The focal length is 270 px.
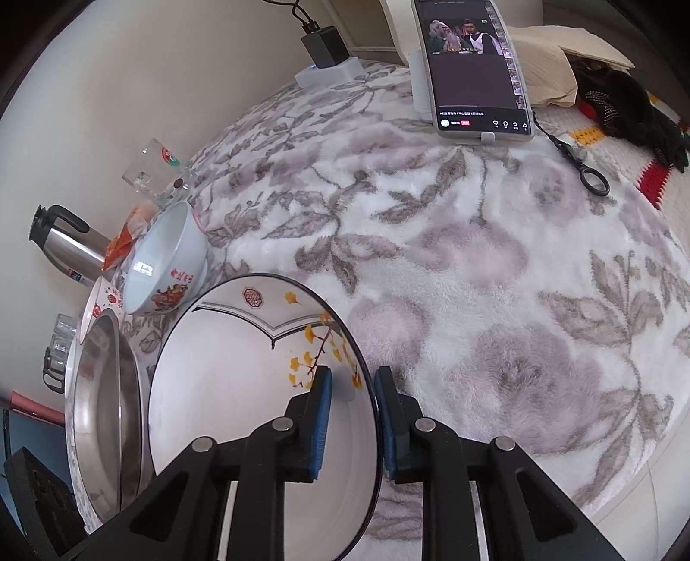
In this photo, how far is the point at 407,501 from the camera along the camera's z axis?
0.098 m

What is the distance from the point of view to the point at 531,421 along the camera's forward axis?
0.090 m

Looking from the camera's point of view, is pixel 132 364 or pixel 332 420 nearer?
pixel 332 420

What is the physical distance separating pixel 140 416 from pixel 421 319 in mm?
216

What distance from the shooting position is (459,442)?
65 millimetres

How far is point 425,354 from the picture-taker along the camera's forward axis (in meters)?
0.122

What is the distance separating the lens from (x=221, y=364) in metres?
0.168

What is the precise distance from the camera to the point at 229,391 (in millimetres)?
158

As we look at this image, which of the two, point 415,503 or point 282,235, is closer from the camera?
point 415,503

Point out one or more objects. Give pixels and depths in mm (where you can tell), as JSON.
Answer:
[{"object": "white flowered plate", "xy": [242, 389], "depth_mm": 155}, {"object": "bowl", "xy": [166, 263]}, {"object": "counter", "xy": [475, 281], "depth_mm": 124}]

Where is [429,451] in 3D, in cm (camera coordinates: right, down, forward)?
(2.3, 4.2, 6.5)

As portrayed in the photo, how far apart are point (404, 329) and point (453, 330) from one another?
0.025m

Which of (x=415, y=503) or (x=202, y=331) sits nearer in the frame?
(x=415, y=503)

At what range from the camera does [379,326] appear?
0.448 ft

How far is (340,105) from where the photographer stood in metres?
0.255

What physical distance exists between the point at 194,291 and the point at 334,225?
13.6 centimetres

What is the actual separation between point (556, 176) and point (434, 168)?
89mm

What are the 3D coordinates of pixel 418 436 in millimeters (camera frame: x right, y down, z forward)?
(21, 40, 71)
